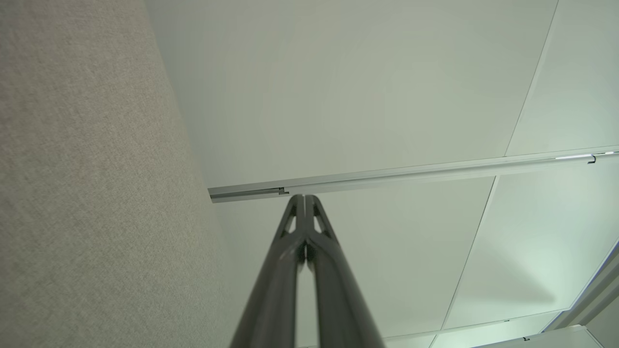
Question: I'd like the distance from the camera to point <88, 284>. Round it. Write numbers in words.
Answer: sixteen centimetres

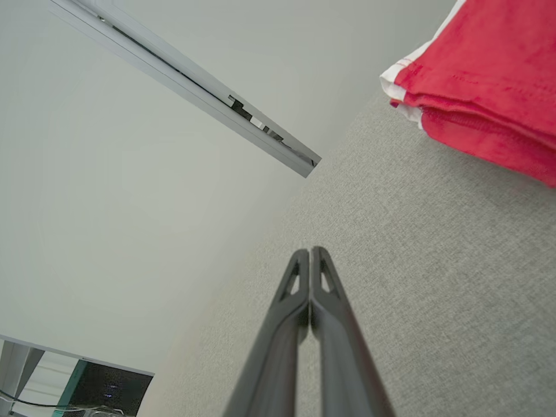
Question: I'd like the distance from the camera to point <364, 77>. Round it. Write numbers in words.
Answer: sixty-three centimetres

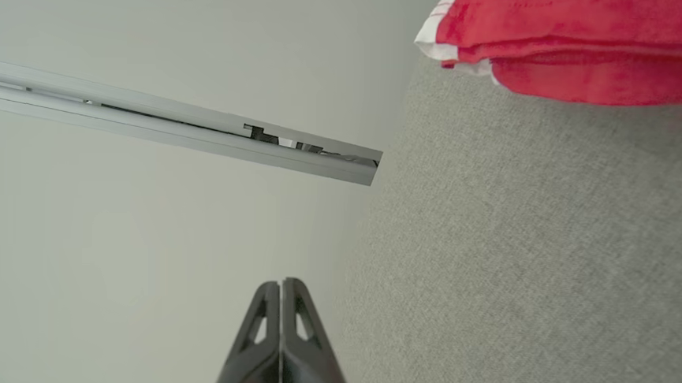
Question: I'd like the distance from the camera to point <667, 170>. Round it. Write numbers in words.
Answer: fifteen centimetres

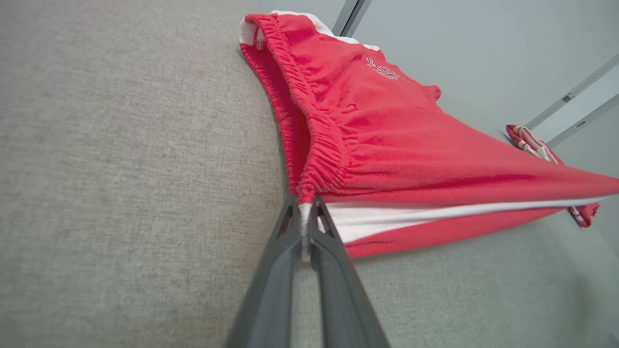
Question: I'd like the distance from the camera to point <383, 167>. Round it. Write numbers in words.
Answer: sixteen centimetres

